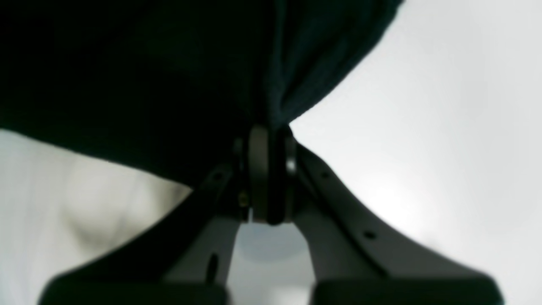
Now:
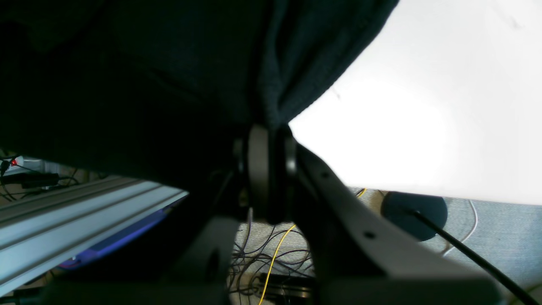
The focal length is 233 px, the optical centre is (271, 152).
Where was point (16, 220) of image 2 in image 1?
out of view
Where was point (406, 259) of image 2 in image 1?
on the gripper
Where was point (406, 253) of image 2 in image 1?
on the gripper
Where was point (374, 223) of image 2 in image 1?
on the gripper
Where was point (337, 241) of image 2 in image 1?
on the gripper
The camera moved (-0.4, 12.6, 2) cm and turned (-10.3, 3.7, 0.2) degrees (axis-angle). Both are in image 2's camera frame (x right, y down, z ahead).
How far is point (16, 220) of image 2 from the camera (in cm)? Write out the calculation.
Match in image 1: out of view, so can't triangulate
Depth ≈ 20.3 cm
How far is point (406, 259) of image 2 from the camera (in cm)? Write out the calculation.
Match in image 1: it moves with the camera, so can't triangulate
Depth ≈ 4.8 cm
